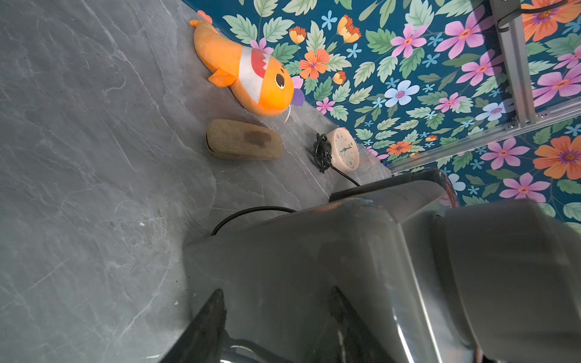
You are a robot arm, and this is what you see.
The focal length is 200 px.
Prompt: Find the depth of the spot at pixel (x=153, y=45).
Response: Looks like 33.2cm.

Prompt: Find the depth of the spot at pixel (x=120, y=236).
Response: Looks like 24.3cm.

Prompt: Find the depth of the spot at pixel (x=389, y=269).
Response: Looks like 8.2cm.

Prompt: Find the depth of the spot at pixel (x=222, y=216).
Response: Looks like 33.2cm.

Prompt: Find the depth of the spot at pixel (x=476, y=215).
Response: Looks like 10.5cm.

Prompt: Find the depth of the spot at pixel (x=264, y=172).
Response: Looks like 41.3cm.

